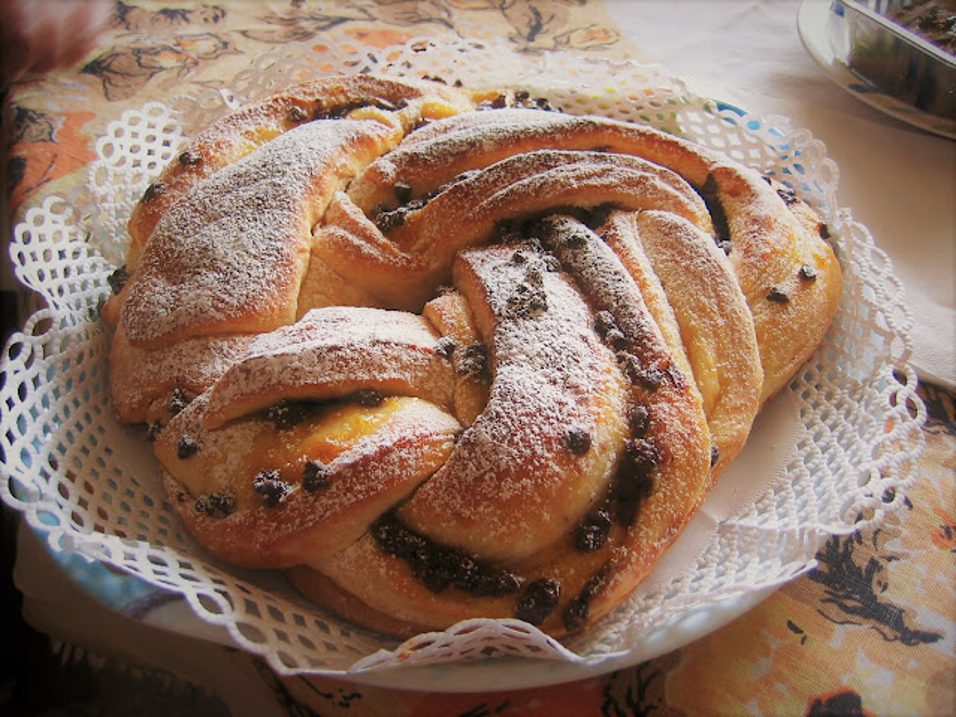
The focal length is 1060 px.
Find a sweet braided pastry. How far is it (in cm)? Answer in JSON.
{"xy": [456, 345], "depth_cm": 38.1}
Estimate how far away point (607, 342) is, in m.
0.376
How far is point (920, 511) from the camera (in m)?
0.421
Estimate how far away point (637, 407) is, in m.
0.364
